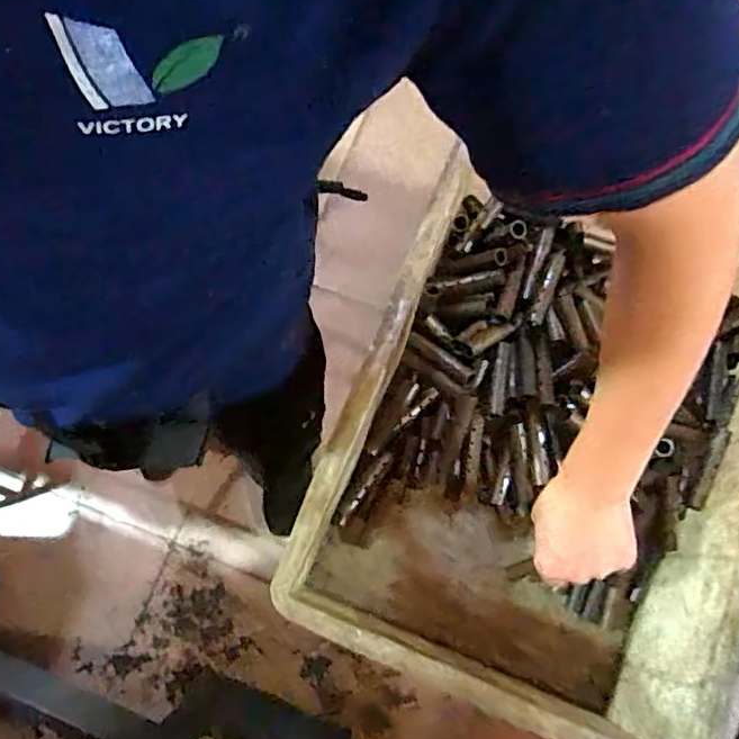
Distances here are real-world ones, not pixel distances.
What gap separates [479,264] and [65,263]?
1.418 feet

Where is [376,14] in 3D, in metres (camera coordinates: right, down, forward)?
(0.001, -0.101, 0.200)

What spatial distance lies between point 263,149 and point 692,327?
23.1 cm

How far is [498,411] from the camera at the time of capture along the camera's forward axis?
0.59m

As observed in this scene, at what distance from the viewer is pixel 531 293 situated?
627 mm

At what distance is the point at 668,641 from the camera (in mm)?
555

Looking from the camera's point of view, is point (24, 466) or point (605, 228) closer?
point (605, 228)

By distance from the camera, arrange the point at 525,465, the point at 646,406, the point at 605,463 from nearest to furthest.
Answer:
the point at 646,406, the point at 605,463, the point at 525,465

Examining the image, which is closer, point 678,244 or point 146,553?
point 678,244

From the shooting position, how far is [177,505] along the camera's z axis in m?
1.29

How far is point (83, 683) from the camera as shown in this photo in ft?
3.82

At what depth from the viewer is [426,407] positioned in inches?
24.34

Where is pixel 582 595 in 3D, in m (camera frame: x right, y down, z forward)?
(0.205, 0.223, 0.617)

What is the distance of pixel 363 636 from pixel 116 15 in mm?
400

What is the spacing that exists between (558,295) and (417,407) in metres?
0.17

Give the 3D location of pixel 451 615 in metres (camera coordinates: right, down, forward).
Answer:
(0.080, 0.245, 0.616)

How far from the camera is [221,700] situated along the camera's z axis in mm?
1167

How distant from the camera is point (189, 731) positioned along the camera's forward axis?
3.739 ft

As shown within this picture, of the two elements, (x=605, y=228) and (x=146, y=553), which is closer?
(x=605, y=228)

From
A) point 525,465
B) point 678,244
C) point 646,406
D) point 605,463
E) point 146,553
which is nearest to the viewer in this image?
point 678,244

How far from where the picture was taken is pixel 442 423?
0.61 meters

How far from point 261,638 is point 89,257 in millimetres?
1102

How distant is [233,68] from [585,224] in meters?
0.51
